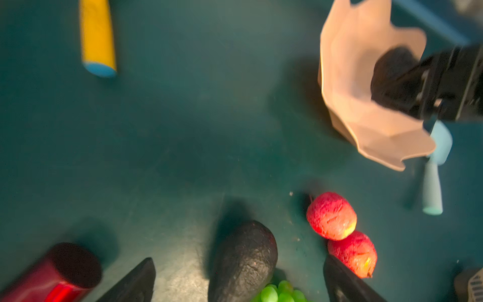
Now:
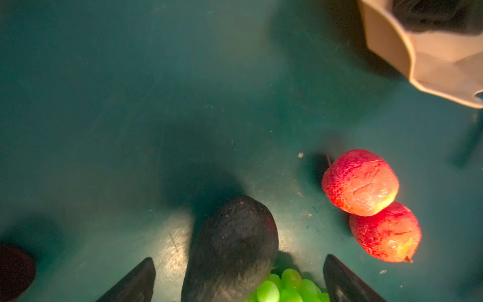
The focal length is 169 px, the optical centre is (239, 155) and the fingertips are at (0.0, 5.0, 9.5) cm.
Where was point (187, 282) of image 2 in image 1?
[214, 281]
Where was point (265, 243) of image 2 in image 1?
[270, 252]
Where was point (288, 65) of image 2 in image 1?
[282, 132]
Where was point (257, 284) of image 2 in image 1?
[263, 285]
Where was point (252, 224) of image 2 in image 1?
[261, 239]
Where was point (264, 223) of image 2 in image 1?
[269, 239]
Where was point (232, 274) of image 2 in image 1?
[249, 270]
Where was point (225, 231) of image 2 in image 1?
[244, 243]
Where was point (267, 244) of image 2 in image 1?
[271, 253]
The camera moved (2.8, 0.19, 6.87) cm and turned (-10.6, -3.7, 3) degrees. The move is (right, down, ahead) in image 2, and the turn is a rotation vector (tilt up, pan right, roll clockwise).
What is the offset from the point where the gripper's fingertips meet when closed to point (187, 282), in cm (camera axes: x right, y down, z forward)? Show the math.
Same point in image 1: (214, 281)
Lens distortion: small
With the camera's turn undone = (214, 281) rotated by (10.6, 3.7, -3) degrees = (232, 238)
Shift in x = 232 - 187 = 45 px
Pixels from centre = 232 - 239 = -7 px
Depth = (focal length * move right - pixels from centre * move ahead) / shift = (169 * 2.8 - (-7) * 6.87) / 45 = (473.2 - (-48.09)) / 45 = 521.29 / 45 = 11.6 cm
Right of the camera ≈ -3.6 cm
Down from the camera ≈ 8.2 cm
Offset = (right, down, depth) - fingertips = (-3.6, 8.2, 11.6) - (0.0, 5.0, 9.5) = (-3.6, 3.2, 2.1) cm
If I closed now, would that point be between the fingertips? no
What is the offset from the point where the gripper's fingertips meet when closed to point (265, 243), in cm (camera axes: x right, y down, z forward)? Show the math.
Same point in image 1: (270, 252)
Lens distortion: small, but non-square pixels can throw off triangulation
Depth by eye ≈ 11.4 cm
Right of the camera ≈ 1.8 cm
Down from the camera ≈ 5.5 cm
Offset = (right, down, depth) - fingertips = (1.8, 5.5, 11.4) - (0.0, 5.0, 9.5) = (1.8, 0.5, 1.9) cm
If I closed now, would that point be between the fingertips? maybe
